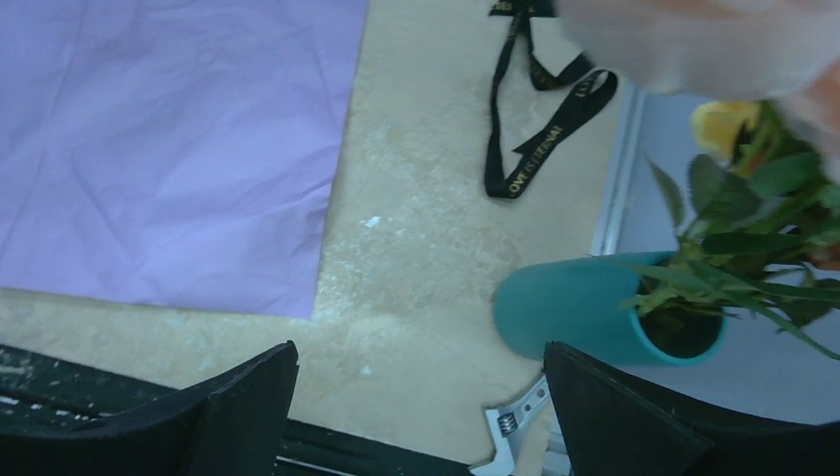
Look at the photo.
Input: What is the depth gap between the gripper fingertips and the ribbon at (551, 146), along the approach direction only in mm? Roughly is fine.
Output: ~364 mm
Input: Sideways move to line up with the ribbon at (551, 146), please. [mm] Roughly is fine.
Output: right: 152 mm
